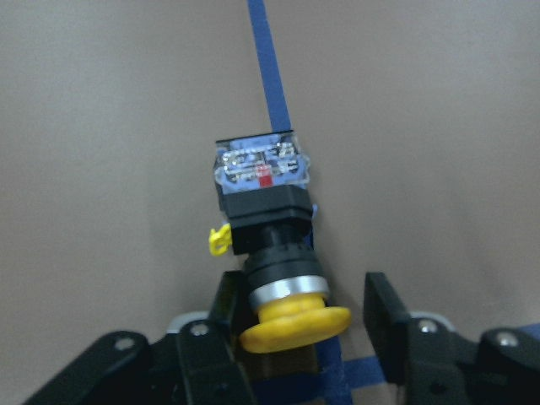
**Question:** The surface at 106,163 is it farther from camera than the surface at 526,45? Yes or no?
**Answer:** No.

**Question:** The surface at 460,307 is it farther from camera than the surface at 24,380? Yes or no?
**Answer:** Yes.

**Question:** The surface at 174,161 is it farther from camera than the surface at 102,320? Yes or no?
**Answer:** Yes.

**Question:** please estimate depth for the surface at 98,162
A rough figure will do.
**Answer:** 180 millimeters.

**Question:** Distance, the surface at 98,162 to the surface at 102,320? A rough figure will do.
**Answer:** 71 millimeters.

